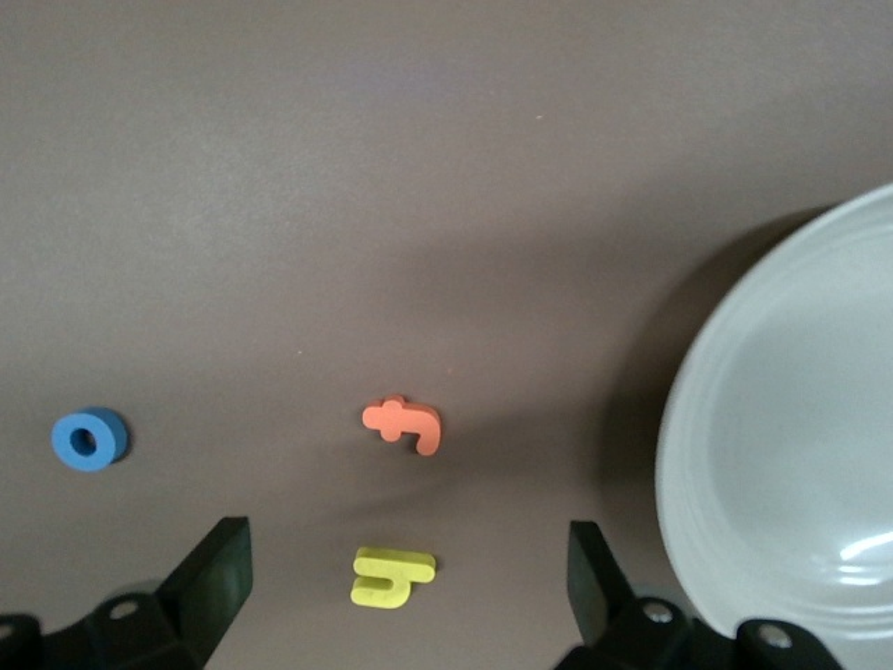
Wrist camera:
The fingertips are 2.1 in off the table.
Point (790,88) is 0.0 in above the table.
